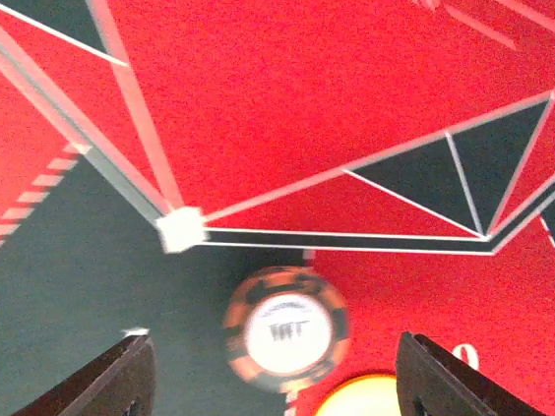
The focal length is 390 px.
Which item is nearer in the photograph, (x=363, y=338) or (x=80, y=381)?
(x=80, y=381)

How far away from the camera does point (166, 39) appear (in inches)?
5.21

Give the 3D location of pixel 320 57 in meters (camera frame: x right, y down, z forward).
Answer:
(0.015, -0.053, 0.137)

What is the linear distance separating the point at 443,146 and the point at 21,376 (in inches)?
6.82

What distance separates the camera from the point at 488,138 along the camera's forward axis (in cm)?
14.3

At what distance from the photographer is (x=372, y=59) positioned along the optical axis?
139 millimetres

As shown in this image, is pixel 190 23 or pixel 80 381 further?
pixel 190 23

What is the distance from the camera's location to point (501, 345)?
5.76 inches

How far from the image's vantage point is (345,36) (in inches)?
5.42

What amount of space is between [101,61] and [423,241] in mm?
131

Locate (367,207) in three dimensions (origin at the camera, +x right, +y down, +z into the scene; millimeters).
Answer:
(33, 0, 140)

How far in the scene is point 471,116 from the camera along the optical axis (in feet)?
0.468

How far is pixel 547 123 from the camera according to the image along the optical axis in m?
0.145

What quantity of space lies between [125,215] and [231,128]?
0.048 meters

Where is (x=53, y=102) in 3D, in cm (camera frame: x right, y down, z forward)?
(-7.7, -3.6, 13.0)

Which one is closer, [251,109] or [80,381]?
[80,381]

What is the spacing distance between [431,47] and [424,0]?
17 millimetres

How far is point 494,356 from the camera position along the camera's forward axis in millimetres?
146

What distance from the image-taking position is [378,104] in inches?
5.49

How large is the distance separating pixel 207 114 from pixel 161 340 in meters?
0.082
